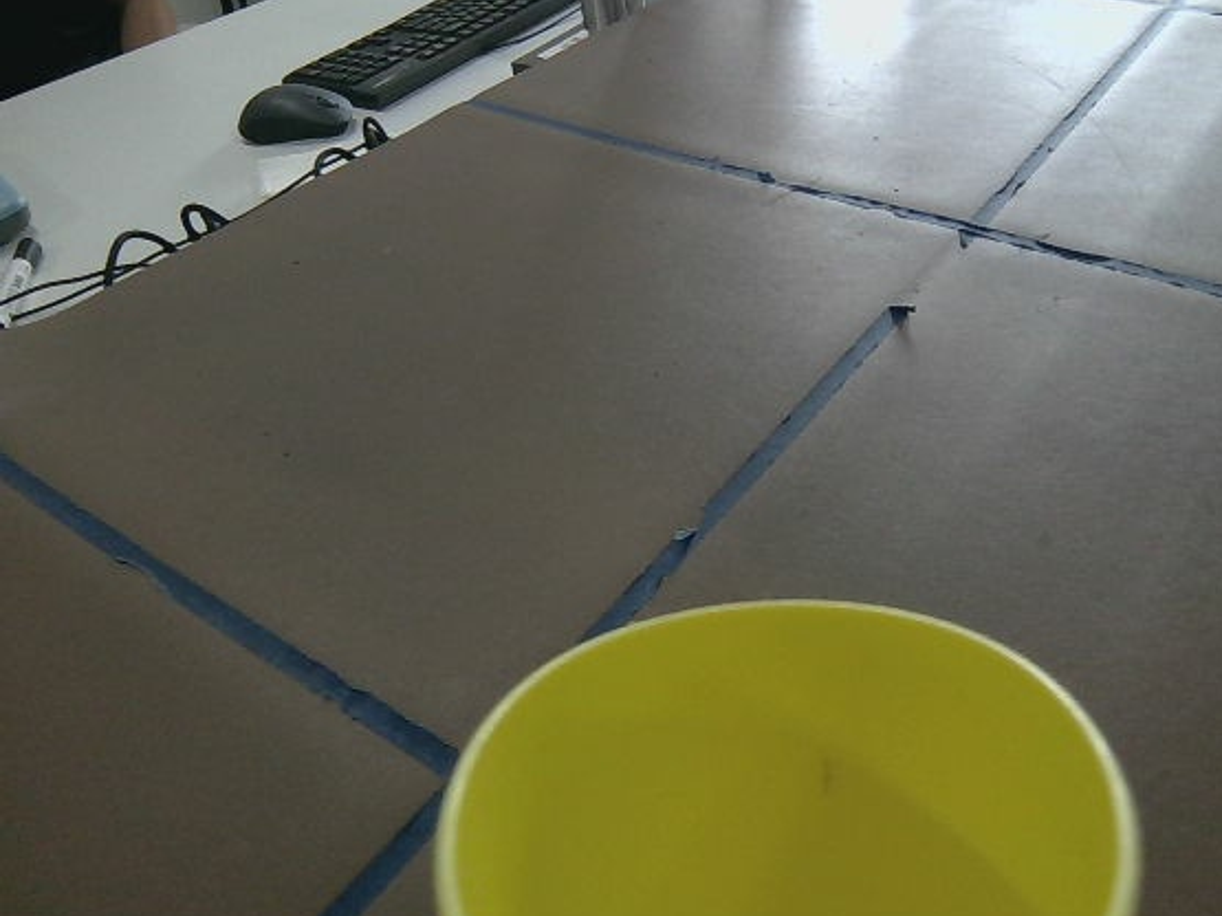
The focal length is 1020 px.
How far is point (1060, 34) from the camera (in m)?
0.783
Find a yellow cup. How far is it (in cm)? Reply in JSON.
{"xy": [756, 771], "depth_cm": 16.2}
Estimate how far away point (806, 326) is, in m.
0.509
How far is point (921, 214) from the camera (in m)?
0.586
